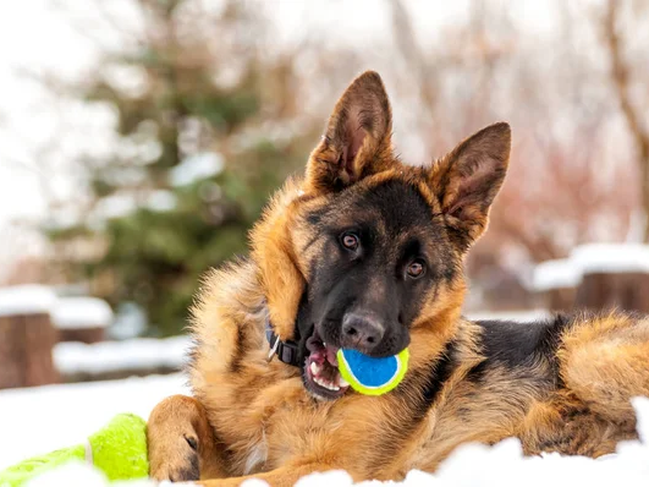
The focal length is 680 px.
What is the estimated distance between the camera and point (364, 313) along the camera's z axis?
3.04 metres

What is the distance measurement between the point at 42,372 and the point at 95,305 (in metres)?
2.33

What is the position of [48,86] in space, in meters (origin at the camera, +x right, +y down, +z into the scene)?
(-6.14, -3.49, 15.26)

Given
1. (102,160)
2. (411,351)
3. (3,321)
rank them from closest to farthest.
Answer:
1. (411,351)
2. (3,321)
3. (102,160)

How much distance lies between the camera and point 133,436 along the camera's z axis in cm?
313

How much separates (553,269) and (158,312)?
25.9 feet

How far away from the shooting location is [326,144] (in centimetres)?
373

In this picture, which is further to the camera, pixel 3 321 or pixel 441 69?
pixel 441 69

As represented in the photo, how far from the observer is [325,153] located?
3.73 metres

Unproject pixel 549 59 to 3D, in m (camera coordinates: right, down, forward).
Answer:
(7.61, -6.23, 22.86)

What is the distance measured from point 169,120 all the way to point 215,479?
41.7 feet

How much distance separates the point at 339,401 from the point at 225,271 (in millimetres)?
1171

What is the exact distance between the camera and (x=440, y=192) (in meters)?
3.79

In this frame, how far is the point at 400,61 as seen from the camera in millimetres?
21486

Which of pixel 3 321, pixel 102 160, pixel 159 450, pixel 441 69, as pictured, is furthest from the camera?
pixel 441 69

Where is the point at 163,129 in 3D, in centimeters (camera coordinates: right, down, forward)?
(-347, -246, 1470)

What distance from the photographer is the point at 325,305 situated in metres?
3.29

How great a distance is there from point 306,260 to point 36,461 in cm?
155

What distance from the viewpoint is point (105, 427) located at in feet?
10.3

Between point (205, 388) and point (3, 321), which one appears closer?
point (205, 388)

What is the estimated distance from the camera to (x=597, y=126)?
75.2 ft

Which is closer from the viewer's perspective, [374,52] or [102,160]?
[102,160]

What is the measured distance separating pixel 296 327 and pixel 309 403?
406 mm
